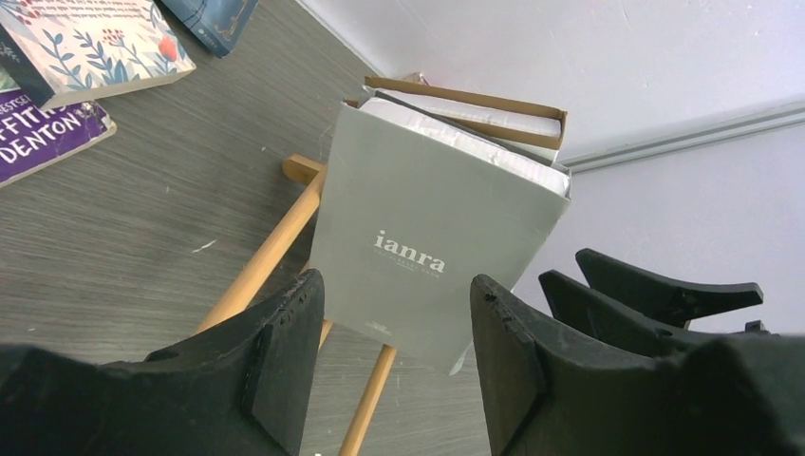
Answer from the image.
Operator: teleop check: sideways distance from claw to the purple book seen at (43, 135)?
Robot: Left by 22.3 cm
Operator: What's the depth to the purple book seen at (43, 135)?
Robot: Around 25.4 cm
